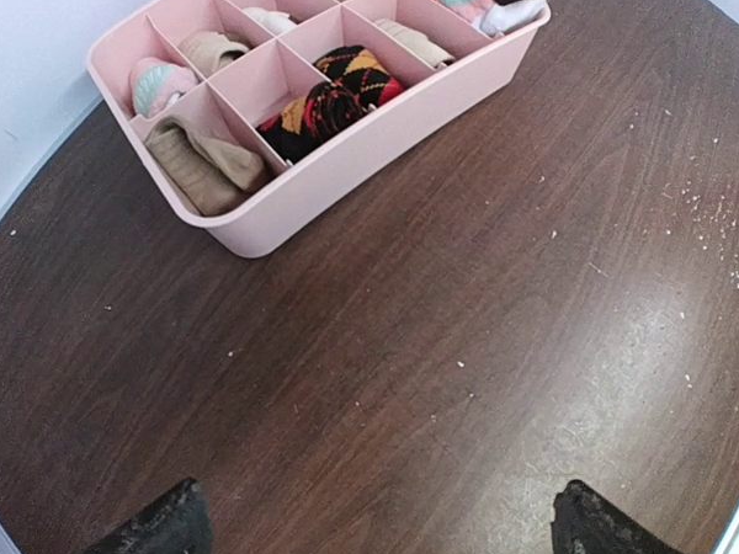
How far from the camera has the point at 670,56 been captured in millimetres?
361

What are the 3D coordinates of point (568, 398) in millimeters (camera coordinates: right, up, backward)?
(136, -82, -254)

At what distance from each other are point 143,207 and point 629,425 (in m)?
0.408

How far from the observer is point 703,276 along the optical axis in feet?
0.916

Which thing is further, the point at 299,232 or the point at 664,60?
the point at 664,60

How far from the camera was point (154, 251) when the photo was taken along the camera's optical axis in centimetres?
28.7

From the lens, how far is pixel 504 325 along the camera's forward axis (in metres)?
0.269

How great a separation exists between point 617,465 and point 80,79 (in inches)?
23.05

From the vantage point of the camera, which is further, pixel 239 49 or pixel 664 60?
pixel 664 60

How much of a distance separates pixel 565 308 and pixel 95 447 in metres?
0.359

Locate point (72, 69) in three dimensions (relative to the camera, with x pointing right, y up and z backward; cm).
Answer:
(-29.5, 20.9, -30.6)

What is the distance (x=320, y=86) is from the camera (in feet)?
0.760

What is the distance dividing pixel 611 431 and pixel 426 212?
8.19 inches

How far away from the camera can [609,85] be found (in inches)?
13.30

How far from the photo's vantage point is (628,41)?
363mm

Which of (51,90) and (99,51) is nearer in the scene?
(99,51)

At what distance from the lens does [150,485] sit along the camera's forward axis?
23.7cm

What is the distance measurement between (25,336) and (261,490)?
242 millimetres

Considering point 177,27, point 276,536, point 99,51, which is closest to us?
point 276,536

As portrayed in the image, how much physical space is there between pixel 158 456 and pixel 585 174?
15.38 inches

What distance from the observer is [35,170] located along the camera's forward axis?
1.050 feet

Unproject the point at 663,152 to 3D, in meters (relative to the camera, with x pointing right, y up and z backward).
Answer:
(0.277, 0.122, -0.315)

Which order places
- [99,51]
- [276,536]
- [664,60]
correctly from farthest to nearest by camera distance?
[664,60] → [99,51] → [276,536]
